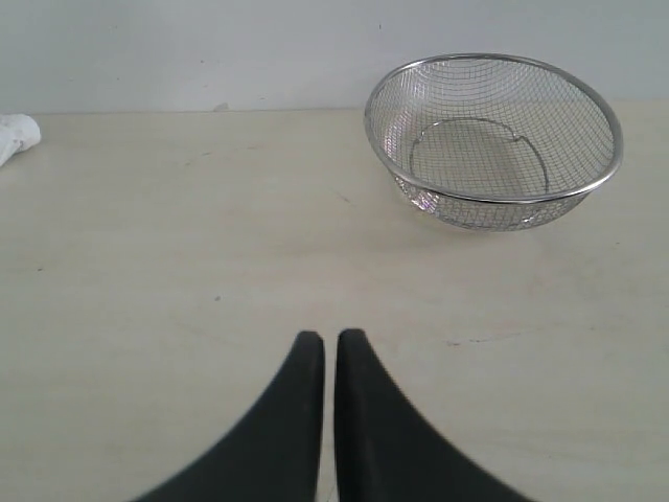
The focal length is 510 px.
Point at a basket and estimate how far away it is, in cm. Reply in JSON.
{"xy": [491, 136], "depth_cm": 56.8}
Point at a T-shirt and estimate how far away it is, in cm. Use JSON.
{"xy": [16, 134], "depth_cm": 59.7}
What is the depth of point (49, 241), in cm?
47.1
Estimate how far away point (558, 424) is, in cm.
29.1
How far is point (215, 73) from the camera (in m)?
0.66
